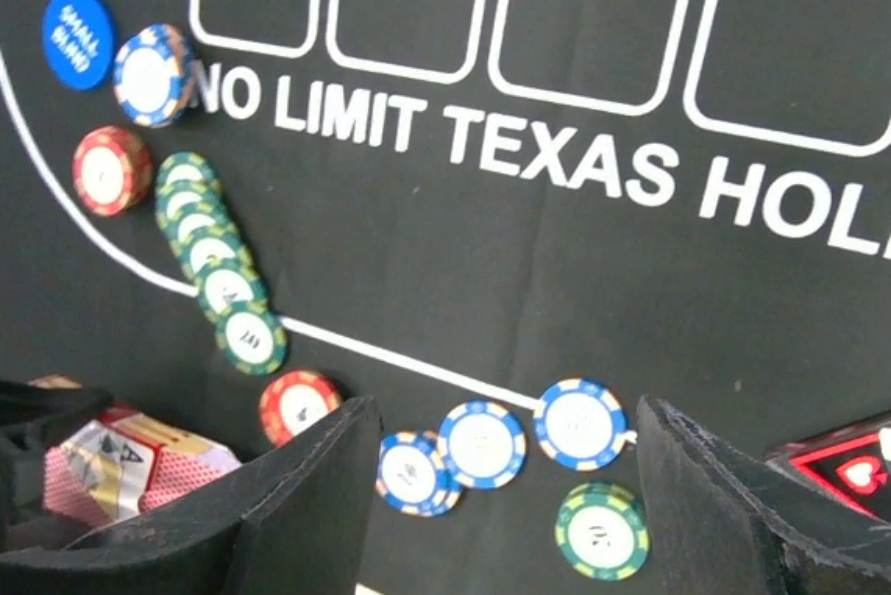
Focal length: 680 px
Left or right: which way does the red chip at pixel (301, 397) travel to reach the blue button in this shot?
left
Considering only the image's vertical axis, to reach the blue button, which way does the red chip need to move?
up
